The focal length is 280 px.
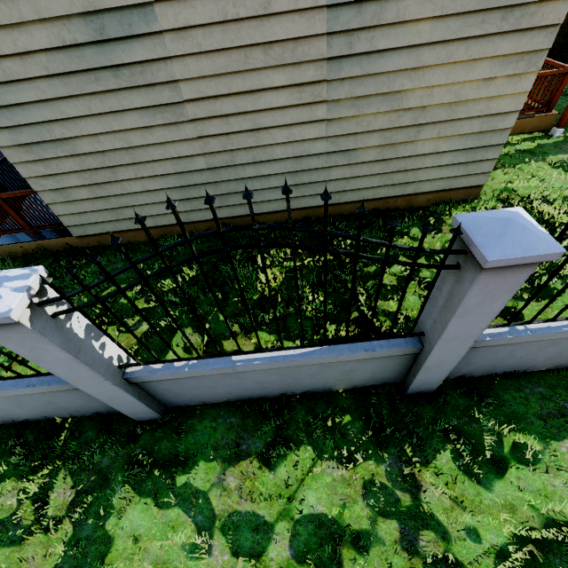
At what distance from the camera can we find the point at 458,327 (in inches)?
88.7

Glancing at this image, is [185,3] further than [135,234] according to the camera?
No

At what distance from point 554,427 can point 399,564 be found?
2.15 metres

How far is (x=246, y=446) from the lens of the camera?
10.6 feet

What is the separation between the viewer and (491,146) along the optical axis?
189 inches

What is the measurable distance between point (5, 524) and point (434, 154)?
7.48m

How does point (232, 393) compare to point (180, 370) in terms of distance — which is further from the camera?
point (232, 393)

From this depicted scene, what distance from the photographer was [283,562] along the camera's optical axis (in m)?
2.58

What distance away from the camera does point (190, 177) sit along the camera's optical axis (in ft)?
16.0

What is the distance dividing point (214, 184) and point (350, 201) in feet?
8.35

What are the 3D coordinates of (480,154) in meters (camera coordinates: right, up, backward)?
(3.38, 2.22, -4.88)

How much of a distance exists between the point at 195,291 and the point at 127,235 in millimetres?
2264

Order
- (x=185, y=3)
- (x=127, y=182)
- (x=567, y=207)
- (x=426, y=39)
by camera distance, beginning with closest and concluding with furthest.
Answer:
(x=185, y=3)
(x=426, y=39)
(x=127, y=182)
(x=567, y=207)

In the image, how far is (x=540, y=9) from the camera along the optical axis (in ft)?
11.5

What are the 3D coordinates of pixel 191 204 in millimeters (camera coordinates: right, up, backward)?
(-1720, 1473, -5266)

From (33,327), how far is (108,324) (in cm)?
280

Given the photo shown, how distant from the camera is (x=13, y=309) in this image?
177cm

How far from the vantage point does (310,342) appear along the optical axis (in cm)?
398

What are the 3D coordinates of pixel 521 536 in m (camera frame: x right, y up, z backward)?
(2.11, -2.25, -2.53)

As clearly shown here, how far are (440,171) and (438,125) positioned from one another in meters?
0.85

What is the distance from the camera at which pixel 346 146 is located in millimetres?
4633

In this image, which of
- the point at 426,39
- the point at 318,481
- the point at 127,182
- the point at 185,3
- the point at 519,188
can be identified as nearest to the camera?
the point at 318,481

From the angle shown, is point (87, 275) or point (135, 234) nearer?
point (87, 275)
